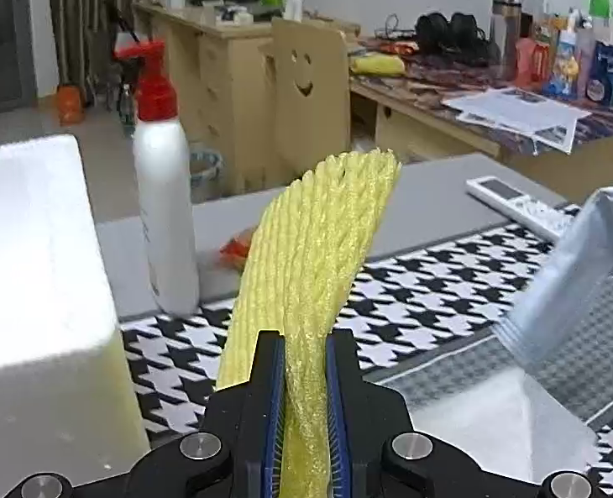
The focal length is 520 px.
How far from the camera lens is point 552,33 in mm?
1107

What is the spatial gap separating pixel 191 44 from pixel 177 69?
29.9cm

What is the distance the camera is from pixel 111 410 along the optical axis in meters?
0.144

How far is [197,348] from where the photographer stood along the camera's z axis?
1.176 ft

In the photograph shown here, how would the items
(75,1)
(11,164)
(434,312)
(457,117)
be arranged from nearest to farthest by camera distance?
(11,164) < (434,312) < (457,117) < (75,1)

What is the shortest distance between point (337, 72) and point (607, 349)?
886 mm

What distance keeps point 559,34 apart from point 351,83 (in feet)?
1.825

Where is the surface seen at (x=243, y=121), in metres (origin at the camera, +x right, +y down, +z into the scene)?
(-0.233, -0.466, 1.849)

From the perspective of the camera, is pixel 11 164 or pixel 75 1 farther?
pixel 75 1

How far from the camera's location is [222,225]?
509 millimetres

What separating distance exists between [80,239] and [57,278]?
2.3 centimetres

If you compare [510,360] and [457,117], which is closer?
[510,360]

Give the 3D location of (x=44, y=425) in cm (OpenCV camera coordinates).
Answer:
(-7.8, 5.4, 13.5)

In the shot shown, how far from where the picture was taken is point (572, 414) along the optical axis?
30.5 centimetres

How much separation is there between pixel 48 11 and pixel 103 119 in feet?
3.291

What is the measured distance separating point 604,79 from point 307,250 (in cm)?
120.7

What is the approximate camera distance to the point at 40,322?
13.3 cm

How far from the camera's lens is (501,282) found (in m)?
0.440

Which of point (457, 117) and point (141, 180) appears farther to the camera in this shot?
point (457, 117)

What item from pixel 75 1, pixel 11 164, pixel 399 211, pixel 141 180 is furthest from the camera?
pixel 75 1

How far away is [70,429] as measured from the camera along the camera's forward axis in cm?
14.0

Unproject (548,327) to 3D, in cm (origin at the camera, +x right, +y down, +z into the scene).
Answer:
(11.2, 3.8, 21.9)

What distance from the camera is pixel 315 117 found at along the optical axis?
4.037ft
